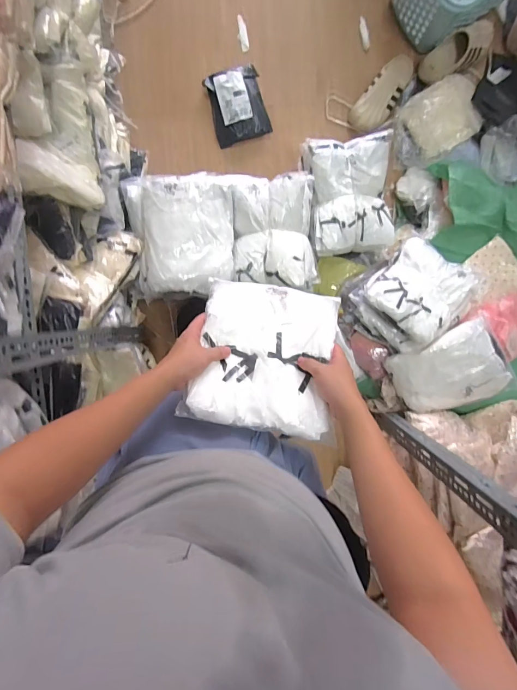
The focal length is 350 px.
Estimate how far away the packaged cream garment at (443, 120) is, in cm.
121.7
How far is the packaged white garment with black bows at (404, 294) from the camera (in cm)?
110.9
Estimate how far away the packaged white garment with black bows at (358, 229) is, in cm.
116.1
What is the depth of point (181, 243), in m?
0.978
